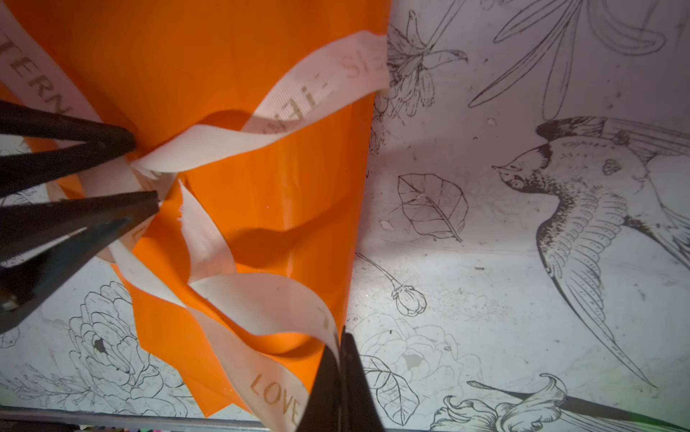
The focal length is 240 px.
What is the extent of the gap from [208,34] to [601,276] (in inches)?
9.00

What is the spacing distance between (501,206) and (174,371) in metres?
0.280

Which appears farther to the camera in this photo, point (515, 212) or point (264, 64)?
point (515, 212)

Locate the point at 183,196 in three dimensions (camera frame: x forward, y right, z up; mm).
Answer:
(134, -85, 7)

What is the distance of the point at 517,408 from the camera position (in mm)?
158

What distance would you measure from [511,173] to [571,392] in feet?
0.442

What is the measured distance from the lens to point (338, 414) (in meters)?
0.064

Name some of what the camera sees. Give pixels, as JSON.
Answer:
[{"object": "cream ribbon", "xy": [268, 299]}]

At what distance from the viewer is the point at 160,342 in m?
0.172

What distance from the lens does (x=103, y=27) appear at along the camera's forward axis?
0.386 ft

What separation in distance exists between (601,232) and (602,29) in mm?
92

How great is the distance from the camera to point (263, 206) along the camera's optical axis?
0.406 ft

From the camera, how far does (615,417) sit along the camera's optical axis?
148 mm

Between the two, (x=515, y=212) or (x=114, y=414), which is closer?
(x=515, y=212)

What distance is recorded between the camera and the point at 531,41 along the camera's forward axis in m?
0.118

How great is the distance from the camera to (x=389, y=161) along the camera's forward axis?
142mm

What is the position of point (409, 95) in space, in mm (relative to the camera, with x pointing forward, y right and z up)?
(133, 39, 58)
